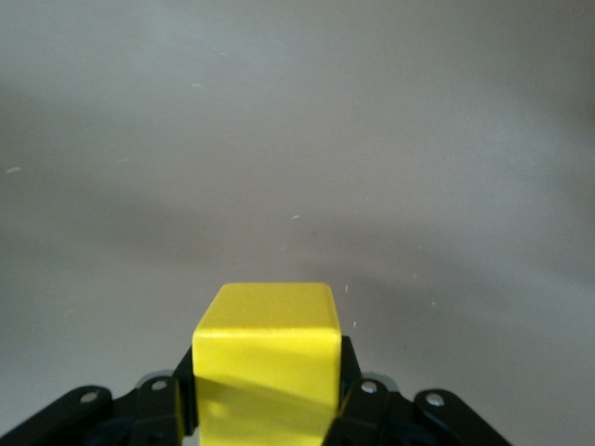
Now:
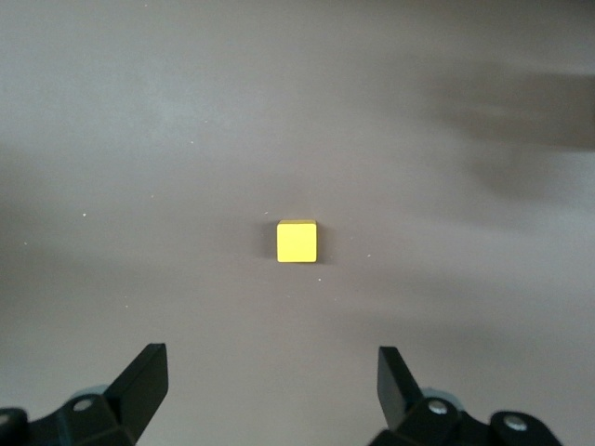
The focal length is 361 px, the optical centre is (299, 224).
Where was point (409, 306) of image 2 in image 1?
[473, 380]
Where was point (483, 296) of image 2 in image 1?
[581, 385]
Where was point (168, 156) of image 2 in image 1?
[149, 100]
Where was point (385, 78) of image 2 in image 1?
[531, 31]
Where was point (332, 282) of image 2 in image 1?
[371, 331]
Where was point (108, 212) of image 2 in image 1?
[43, 173]
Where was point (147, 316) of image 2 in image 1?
[92, 334]
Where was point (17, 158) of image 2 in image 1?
out of view
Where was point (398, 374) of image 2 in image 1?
on the gripper
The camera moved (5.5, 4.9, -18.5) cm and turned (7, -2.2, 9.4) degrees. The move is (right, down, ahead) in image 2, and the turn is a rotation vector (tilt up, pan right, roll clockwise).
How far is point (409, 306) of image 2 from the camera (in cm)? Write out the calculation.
Same point in image 1: (473, 380)
Lens distortion: small
Without the rotation = (473, 380) rotated by (-7, 2.2, -9.4) degrees = (530, 404)
Shift in x = 530 - 409 = 121 px
Pixels from centre = 530 - 299 = 231 px
Depth = (focal length * move right - pixels from centre * move ahead) / shift = (361 * 5.5 - 231 * (-18.5)) / 121 = (1985.5 - (-4273.5)) / 121 = 6259 / 121 = 51.7 cm
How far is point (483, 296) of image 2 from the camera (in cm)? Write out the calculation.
Same point in image 1: (581, 385)
Lens distortion: small
Without the rotation = (581, 385) rotated by (-7, 2.2, -9.4) degrees = (650, 392)
Shift in x = 650 - 483 = 167 px
Pixels from centre = 650 - 299 = 351 px
Depth = (focal length * move right - pixels from centre * move ahead) / shift = (361 * 5.5 - 351 * (-18.5)) / 167 = (1985.5 - (-6493.5)) / 167 = 8479 / 167 = 50.8 cm
